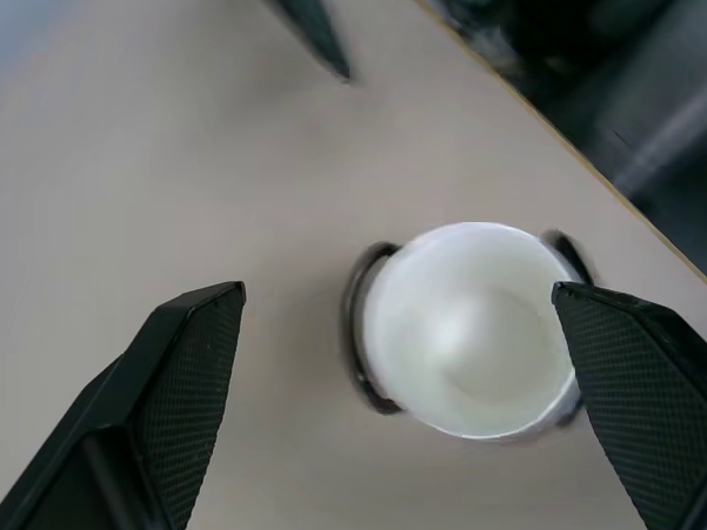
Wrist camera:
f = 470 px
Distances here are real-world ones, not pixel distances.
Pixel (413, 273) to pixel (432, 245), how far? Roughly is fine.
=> about 16 mm
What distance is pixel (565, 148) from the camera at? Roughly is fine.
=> about 288 mm
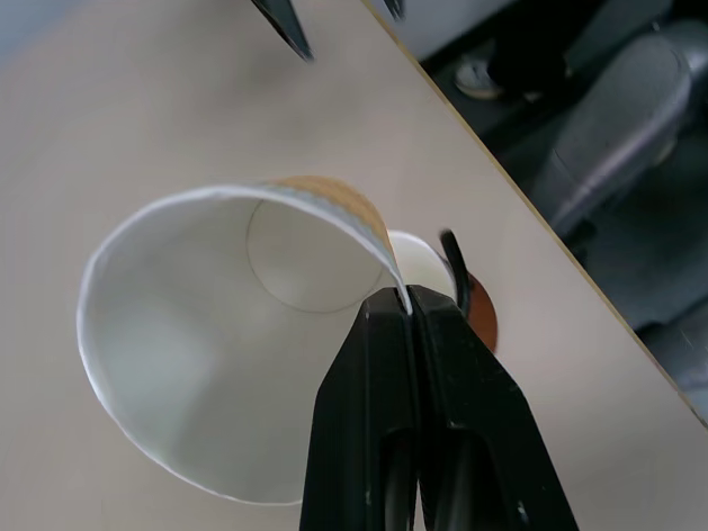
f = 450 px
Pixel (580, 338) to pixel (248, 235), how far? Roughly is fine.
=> about 225 mm
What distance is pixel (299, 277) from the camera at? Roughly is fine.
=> about 162 mm
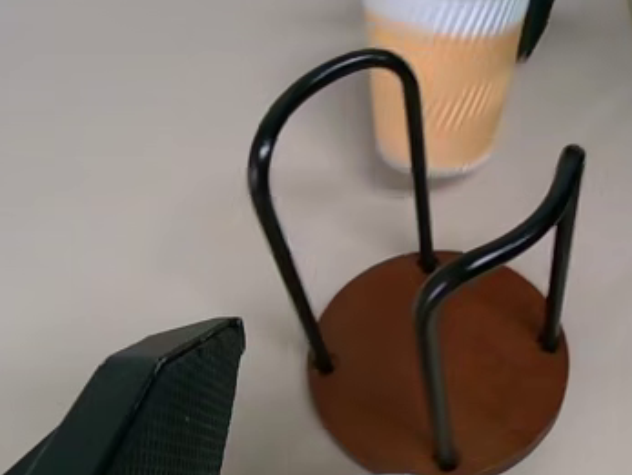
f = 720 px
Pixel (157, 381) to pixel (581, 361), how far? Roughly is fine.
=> about 240 mm
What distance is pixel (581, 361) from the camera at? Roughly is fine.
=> about 278 mm
